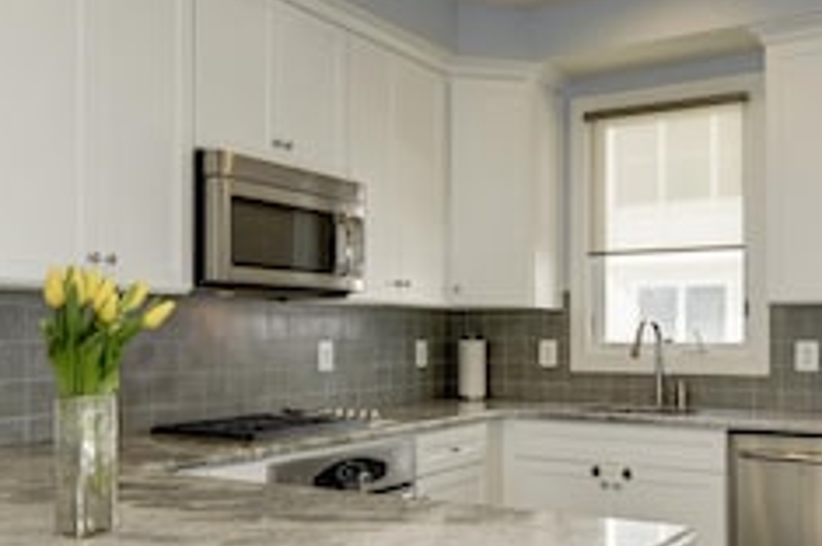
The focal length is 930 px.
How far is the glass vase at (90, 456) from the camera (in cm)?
134.1
